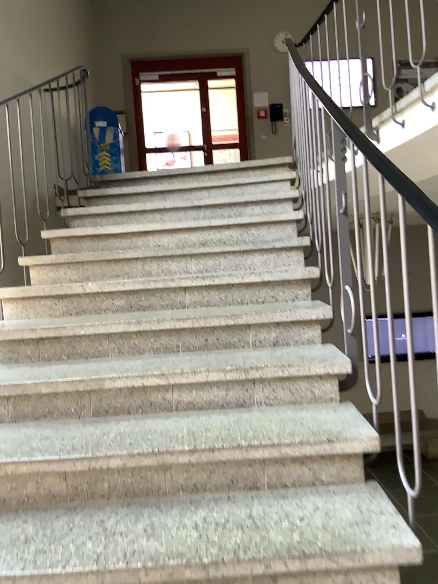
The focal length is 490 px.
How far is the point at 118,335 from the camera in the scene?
2.12 m

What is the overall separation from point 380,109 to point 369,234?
1.52 metres

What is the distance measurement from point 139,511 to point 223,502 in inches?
9.7

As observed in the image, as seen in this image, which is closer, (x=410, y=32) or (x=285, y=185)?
(x=410, y=32)

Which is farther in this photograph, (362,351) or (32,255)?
(32,255)

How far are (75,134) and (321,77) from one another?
2029 mm

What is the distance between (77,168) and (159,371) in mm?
2735

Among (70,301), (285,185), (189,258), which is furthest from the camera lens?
(285,185)

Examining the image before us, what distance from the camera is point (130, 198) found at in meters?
3.52

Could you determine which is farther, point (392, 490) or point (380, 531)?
point (392, 490)

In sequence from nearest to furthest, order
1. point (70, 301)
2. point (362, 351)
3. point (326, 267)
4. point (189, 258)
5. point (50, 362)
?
point (362, 351) → point (50, 362) → point (326, 267) → point (70, 301) → point (189, 258)

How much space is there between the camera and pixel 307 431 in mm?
1517

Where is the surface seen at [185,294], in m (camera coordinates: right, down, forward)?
(-0.16, 0.04, 2.40)

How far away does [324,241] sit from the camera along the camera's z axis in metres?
2.15

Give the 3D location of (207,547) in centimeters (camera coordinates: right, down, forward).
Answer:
(-3, 66, 123)

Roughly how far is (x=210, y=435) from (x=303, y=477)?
1.03 ft

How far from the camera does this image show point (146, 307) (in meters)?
2.29

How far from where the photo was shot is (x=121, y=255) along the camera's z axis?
276 centimetres

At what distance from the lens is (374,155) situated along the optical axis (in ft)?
3.54

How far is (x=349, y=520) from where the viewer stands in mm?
1282

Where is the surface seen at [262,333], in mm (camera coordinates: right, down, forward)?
(192, 206, 2105)

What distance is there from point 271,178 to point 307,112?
0.81 m

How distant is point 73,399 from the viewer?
181 centimetres
